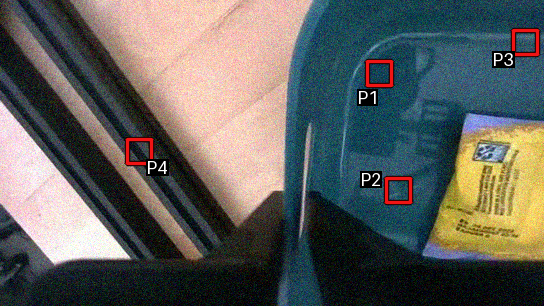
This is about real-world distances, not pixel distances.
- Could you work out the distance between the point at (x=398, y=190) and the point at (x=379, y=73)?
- 0.059 meters
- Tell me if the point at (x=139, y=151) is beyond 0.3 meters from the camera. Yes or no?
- No
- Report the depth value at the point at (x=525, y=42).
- 0.110 meters
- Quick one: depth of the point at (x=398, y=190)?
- 0.139 meters
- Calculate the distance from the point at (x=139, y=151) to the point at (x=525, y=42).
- 0.193 meters
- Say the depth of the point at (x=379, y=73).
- 0.127 meters
